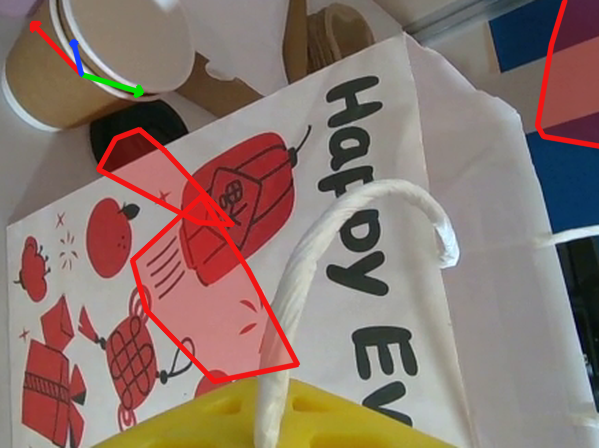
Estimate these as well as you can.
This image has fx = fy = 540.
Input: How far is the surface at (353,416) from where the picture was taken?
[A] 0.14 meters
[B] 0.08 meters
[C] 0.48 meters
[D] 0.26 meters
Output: B
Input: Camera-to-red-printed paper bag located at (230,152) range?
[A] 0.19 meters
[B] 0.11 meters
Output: A
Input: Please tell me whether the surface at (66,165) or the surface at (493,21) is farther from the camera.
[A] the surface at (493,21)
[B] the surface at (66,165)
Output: A
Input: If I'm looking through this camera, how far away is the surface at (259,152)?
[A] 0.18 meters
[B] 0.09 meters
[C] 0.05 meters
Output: A
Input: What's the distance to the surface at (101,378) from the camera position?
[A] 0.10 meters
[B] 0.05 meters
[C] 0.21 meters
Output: C
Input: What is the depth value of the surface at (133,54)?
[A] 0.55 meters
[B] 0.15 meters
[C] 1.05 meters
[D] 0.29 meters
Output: D
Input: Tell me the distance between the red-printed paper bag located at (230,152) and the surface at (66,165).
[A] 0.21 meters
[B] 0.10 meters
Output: A
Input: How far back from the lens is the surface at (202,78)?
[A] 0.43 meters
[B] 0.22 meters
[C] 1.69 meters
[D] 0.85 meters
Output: A
